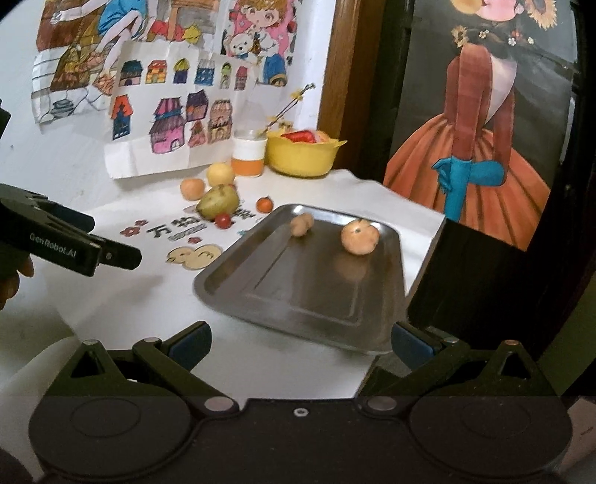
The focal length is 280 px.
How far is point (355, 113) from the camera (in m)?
0.789
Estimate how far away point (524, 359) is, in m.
0.062
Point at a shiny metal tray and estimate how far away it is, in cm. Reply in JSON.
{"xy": [305, 288], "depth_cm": 30.4}
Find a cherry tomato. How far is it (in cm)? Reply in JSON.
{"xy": [222, 220], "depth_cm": 39.6}
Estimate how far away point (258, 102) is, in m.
0.638
